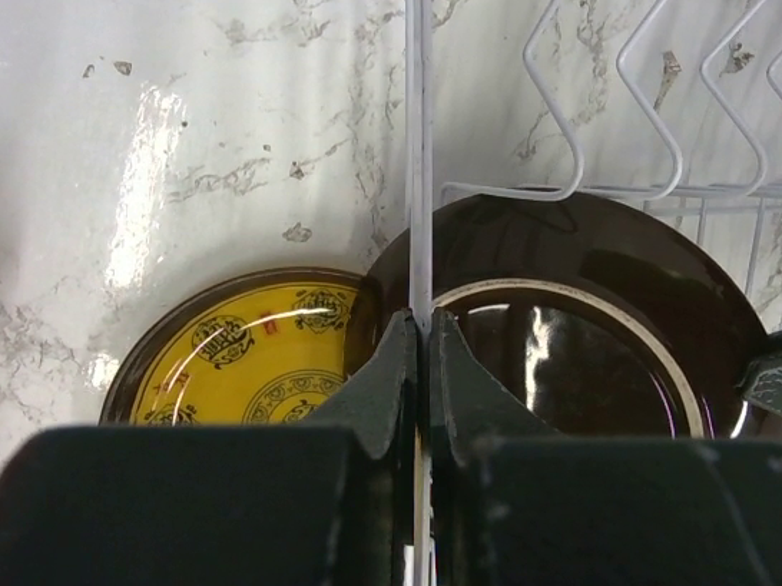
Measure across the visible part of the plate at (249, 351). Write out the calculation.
Physical span ≈ 8.0 cm
Opposite edges: (133, 348), (344, 344)
Span in the image = √((344 - 133)² + (348 - 344)²) = 211 px
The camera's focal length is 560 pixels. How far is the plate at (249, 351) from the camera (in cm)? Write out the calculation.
Distance from the camera = focal length · physical span / span in the image = 560 · 8.0 / 211 = 21.2 cm
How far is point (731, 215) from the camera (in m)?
0.278
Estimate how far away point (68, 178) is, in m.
0.203
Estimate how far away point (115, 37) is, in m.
0.198
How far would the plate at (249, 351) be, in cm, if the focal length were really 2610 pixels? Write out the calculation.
Distance from the camera = focal length · physical span / span in the image = 2610 · 8.0 / 211 = 99.0 cm
